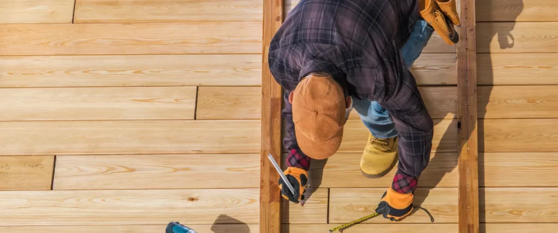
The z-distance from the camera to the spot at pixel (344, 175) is 2.1m.
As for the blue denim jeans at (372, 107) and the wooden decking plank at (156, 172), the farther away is the wooden decking plank.
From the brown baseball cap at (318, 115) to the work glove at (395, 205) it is 0.8m.
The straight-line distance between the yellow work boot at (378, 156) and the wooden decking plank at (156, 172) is 1.0m.
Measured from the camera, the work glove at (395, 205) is 2.0m away.
